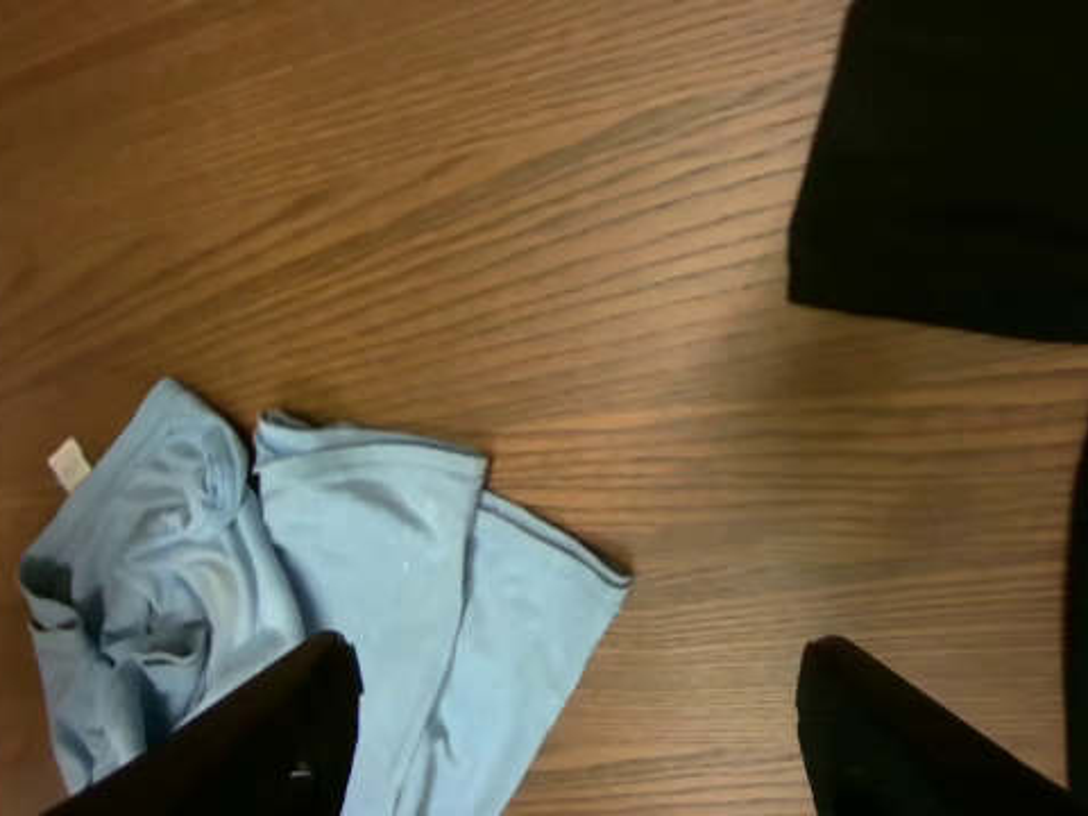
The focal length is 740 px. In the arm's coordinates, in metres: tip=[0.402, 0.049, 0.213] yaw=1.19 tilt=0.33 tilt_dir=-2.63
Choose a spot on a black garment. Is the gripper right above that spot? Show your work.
Black garment: at (1052, 196)
Going straight down, the gripper lands at: (715, 375)
Error right in the picture ~ 0.112 m
Error up in the picture ~ 0.071 m
Picture right, in the arm's axes = (cos(yaw), sin(yaw)) = (cos(1.19), sin(1.19)) = (0.372, 0.928)
Picture up, in the arm's axes = (-sin(yaw), cos(yaw)) = (-0.928, 0.372)
Move = error right * picture right + error up * picture up = 0.112 * (0.372, 0.928) + 0.071 * (-0.928, 0.372) = (-0.024, 0.130) m
Target = tip + move = (0.402, 0.049) + (-0.024, 0.130) = (0.378, 0.179) m
Length of the move = sqrt((-0.024)**2 + 0.130**2) = 0.132 m
Lined up (within 0.02 m)? 0.132 >= 0.02, so no
